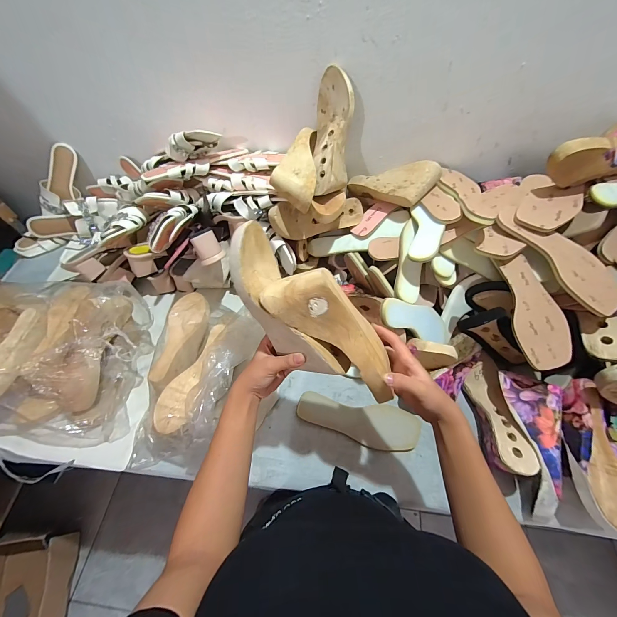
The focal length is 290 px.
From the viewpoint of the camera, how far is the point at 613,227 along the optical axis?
0.553 meters

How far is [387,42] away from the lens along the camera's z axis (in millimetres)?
518

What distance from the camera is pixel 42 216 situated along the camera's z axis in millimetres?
778

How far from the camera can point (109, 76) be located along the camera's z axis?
66.7 cm

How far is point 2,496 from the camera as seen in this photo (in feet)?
3.182

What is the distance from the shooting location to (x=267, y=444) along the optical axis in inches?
21.81

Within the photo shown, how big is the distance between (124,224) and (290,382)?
495 millimetres

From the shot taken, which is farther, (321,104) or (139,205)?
(139,205)

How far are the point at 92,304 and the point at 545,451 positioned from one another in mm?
826

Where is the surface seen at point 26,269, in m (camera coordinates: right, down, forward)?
(-0.778, -0.107, 0.791)

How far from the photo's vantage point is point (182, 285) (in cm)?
72.7

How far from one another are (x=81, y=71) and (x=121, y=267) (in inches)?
17.60

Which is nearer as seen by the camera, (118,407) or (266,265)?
(266,265)

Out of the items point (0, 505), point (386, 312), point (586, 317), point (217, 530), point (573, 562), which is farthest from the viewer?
point (573, 562)

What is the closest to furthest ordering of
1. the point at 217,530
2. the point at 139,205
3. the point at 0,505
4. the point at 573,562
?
1. the point at 217,530
2. the point at 139,205
3. the point at 0,505
4. the point at 573,562

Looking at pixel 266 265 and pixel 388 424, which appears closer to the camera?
pixel 266 265

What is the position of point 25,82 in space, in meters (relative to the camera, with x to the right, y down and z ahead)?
(-0.646, -0.516, 0.654)

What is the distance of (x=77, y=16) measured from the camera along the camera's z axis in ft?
1.945

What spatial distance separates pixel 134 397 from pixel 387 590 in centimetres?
55.5

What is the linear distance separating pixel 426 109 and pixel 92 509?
1703 millimetres

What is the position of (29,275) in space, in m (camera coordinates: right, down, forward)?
(-0.771, -0.092, 0.792)

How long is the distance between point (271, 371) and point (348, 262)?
39.9cm

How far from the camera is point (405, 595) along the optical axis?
29.1 cm
